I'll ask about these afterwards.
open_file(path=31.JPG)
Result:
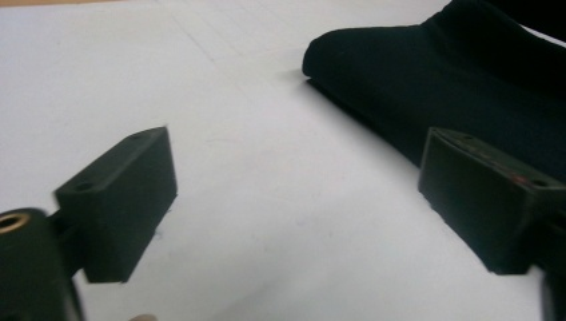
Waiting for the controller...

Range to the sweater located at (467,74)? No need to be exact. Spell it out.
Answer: two hundred eighty-one millimetres
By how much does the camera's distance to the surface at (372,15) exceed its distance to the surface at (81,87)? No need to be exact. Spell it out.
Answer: one hundred ninety-nine millimetres
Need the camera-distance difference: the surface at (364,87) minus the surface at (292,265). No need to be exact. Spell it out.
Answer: eighty-one millimetres
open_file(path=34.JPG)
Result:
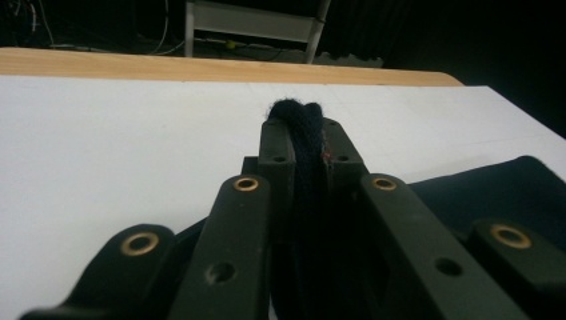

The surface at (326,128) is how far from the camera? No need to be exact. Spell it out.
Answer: one hundred ten millimetres
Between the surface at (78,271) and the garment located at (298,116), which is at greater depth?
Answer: the surface at (78,271)
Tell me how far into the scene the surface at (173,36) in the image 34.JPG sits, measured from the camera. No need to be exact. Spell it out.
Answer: one thousand five hundred fourteen millimetres
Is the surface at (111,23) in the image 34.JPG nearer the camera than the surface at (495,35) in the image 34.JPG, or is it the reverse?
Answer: the surface at (495,35) in the image 34.JPG
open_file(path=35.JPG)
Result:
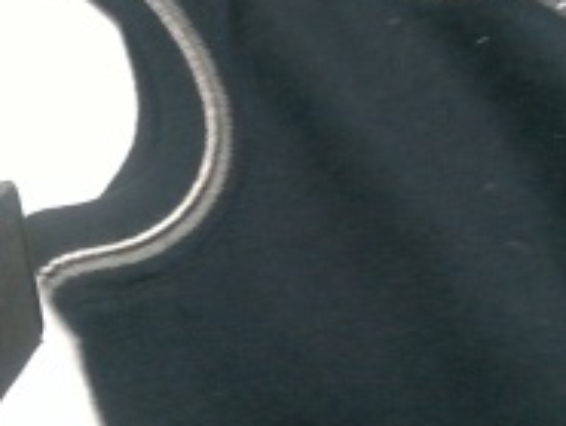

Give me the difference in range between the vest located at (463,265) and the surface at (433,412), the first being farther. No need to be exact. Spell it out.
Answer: thirty-four millimetres
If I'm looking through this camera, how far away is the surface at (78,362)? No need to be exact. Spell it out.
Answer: one hundred forty-nine millimetres
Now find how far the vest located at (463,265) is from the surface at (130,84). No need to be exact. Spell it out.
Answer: one hundred thirty millimetres
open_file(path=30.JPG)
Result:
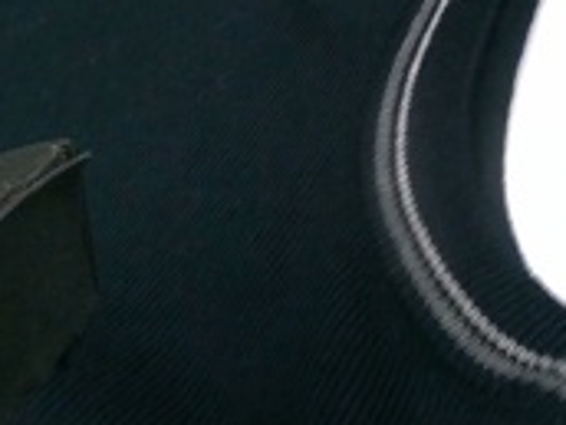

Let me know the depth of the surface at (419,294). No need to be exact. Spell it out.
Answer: one hundred forty-five millimetres
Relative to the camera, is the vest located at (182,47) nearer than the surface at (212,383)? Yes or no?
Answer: no
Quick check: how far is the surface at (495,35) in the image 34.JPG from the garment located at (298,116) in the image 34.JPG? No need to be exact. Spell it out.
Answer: one thousand eighty-seven millimetres
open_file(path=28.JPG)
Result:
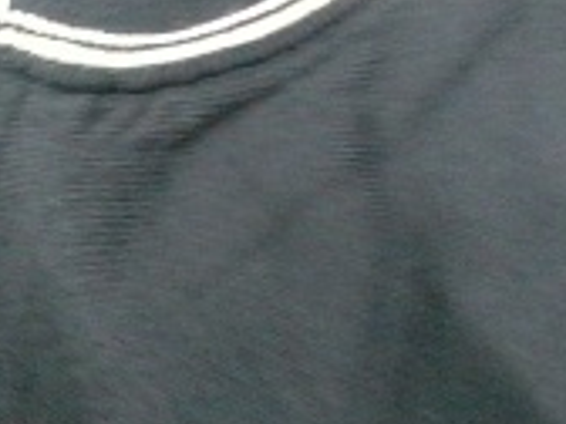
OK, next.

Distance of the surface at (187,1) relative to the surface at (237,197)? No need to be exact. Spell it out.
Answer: forty-six millimetres
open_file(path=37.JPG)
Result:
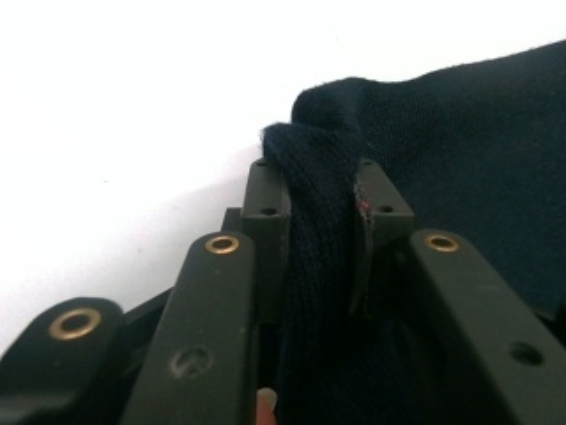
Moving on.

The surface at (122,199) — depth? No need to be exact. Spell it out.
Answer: one hundred twenty-three millimetres
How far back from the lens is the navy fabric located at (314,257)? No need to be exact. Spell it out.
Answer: ninety-one millimetres
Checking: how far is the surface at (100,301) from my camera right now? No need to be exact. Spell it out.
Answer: sixty-six millimetres
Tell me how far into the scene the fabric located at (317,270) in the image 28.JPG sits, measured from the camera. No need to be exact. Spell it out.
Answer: one hundred twenty-four millimetres
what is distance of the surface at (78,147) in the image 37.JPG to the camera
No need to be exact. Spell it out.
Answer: one hundred thirty-two millimetres
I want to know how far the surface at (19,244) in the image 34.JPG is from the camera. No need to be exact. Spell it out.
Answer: one hundred sixty-eight millimetres
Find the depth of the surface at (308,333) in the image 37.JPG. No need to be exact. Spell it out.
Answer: ninety millimetres
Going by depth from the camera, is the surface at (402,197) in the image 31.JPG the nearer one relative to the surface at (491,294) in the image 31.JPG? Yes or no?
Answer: no
